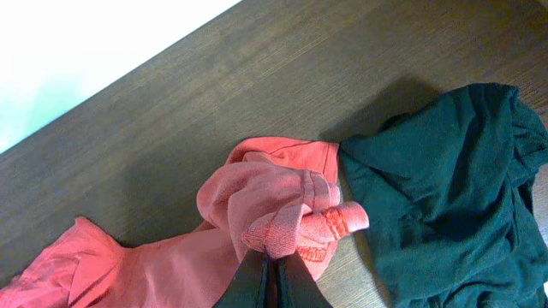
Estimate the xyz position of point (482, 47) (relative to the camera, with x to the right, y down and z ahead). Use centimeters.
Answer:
(32.1, -16.1, 41.8)

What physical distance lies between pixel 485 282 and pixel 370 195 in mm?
172

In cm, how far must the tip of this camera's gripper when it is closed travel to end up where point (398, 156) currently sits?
29.3

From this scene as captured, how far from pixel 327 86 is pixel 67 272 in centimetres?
48.4

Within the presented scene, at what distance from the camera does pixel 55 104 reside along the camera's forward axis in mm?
454

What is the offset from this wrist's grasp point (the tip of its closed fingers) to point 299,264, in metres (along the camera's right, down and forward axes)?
(0.008, -0.005, -0.021)

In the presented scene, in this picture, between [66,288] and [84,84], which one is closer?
[66,288]

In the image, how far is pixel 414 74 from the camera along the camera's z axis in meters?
0.422

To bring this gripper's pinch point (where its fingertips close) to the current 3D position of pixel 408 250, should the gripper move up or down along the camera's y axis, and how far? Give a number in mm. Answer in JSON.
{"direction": "down", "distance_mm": 81}

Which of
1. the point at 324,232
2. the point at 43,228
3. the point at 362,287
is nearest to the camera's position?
the point at 324,232

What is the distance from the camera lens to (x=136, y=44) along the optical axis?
44.2cm

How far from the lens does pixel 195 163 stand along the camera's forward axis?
0.436 meters

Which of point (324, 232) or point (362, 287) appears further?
point (362, 287)

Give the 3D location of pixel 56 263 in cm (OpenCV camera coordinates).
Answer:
(-32.6, 16.8, 41.6)

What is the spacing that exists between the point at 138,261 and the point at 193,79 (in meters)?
0.295

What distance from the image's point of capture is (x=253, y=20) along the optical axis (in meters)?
0.473

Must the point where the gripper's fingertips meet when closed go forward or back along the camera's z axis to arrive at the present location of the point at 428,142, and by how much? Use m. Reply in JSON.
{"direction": "forward", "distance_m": 0.236}

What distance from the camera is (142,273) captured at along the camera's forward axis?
1.275ft

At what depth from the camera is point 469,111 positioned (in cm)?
31.7

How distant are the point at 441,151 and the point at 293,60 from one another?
25.5 centimetres

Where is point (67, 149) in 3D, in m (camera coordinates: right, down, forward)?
(-0.347, -0.007, 0.468)

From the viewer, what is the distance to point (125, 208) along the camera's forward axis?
436 millimetres

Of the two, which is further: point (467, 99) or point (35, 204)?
point (35, 204)

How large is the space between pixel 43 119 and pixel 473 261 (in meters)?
0.659

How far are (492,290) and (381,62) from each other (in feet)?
1.116

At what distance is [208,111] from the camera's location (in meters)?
0.450

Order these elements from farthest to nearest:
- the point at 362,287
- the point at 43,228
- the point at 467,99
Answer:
the point at 43,228 > the point at 362,287 > the point at 467,99
